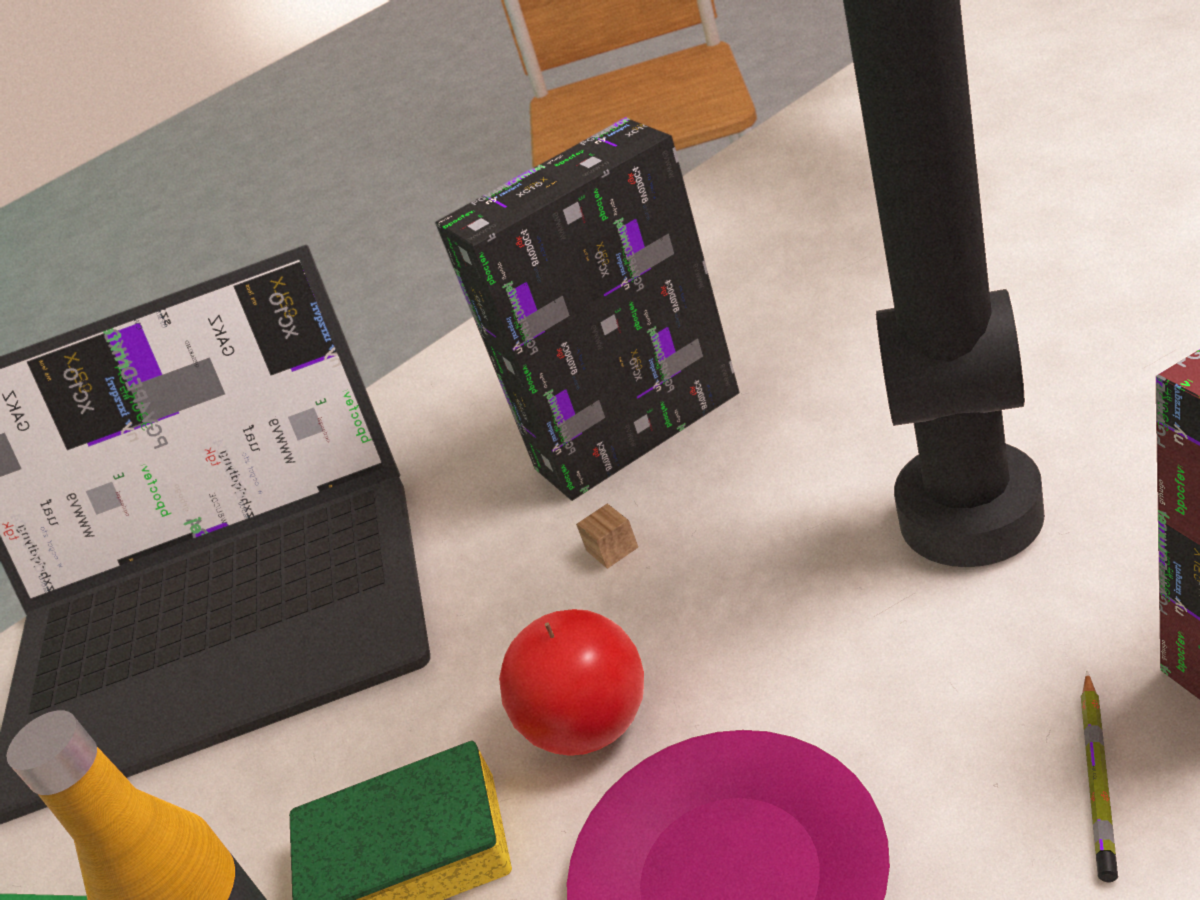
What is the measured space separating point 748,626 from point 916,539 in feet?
0.376

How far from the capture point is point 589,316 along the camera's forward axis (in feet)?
2.826

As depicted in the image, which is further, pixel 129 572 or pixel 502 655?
pixel 129 572

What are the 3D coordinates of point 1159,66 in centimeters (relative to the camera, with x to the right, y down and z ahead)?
(51.5, -35.3, 117.4)

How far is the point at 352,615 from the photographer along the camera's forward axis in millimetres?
872

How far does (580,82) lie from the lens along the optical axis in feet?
8.949

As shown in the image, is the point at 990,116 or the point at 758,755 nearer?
the point at 758,755

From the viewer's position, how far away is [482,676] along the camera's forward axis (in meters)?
0.810

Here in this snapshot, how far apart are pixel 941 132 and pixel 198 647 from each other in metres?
0.602

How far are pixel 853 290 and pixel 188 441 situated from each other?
1.755 ft

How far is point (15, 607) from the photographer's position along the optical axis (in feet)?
8.589

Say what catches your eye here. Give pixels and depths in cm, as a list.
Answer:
- box (594, 303): 85.9 cm
- laptop (200, 522): 97.9 cm

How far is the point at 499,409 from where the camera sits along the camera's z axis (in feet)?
3.409

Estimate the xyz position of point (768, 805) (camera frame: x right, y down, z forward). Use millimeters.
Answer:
(89, 188, 673)

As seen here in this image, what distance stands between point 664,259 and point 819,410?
161 millimetres

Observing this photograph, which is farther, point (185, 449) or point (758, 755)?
point (185, 449)

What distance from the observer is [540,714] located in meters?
0.697

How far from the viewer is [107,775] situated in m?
0.538
